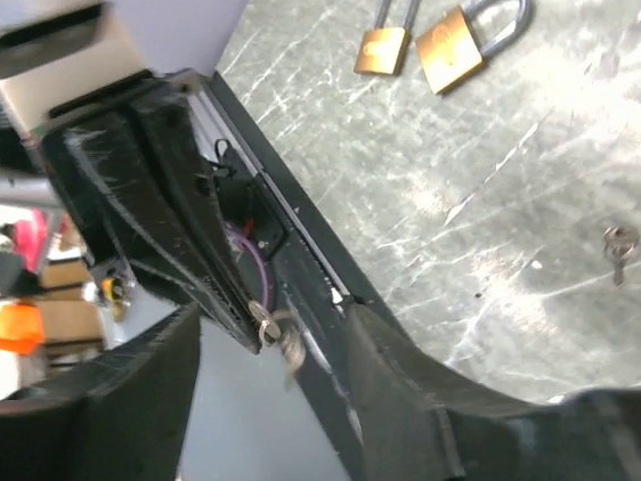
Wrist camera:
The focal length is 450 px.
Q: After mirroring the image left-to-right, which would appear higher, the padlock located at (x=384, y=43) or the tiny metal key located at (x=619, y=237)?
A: the padlock
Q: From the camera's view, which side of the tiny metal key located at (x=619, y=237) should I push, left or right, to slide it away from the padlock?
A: left
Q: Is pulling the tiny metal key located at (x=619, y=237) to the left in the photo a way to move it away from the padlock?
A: no
